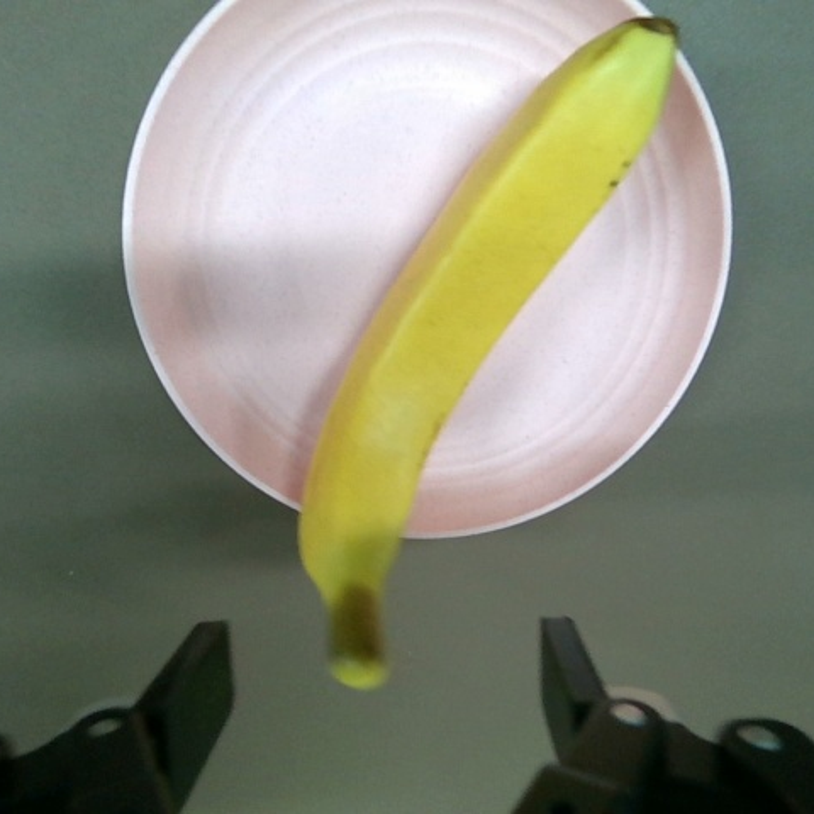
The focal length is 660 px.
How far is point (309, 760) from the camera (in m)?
0.31
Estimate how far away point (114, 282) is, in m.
0.23
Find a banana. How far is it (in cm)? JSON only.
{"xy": [555, 161], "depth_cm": 18.6}
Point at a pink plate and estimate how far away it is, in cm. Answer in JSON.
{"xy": [311, 131], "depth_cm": 21.1}
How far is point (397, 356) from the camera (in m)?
0.20
